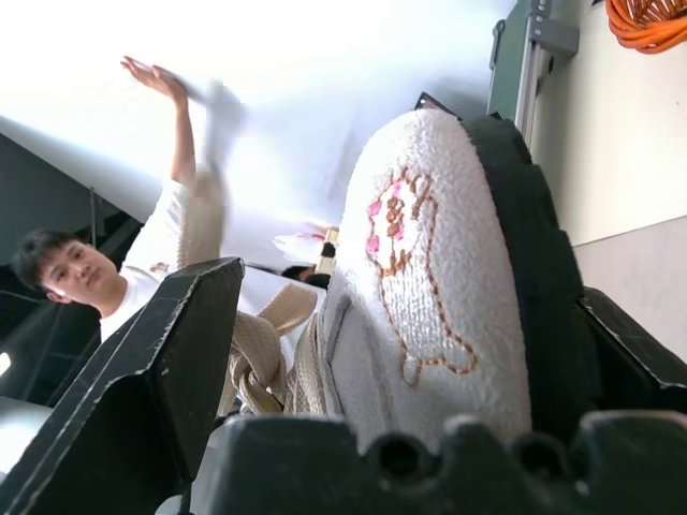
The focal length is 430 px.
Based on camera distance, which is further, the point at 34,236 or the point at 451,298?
the point at 34,236

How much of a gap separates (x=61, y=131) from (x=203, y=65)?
2.348 feet

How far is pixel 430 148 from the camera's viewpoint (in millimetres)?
73

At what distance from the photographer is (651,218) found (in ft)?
1.067

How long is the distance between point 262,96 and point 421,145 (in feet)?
3.371

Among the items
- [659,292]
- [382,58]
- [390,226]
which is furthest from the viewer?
[382,58]

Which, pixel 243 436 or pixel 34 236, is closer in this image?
pixel 243 436

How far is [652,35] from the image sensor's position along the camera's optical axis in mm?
280

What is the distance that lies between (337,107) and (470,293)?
1.010 meters

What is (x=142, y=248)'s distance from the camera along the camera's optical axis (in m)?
1.109

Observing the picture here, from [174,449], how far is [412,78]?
926 millimetres

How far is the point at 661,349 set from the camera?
0.222ft

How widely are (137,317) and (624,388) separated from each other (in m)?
0.081

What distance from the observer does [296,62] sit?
90.1 cm

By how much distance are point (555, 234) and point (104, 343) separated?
0.239 feet

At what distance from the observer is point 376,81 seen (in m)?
0.902

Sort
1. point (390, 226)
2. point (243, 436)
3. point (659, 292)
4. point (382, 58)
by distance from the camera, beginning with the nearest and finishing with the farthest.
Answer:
1. point (243, 436)
2. point (390, 226)
3. point (659, 292)
4. point (382, 58)

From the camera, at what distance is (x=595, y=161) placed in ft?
1.366

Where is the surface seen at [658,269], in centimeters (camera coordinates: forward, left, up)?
(30.4, -23.2, -0.8)

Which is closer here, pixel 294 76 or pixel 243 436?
pixel 243 436

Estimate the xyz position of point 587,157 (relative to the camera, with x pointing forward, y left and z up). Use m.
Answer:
(0.430, -0.255, 0.104)

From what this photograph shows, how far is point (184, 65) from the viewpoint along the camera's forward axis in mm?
975

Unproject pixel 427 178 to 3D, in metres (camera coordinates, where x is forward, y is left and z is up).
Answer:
(0.069, -0.014, 0.013)
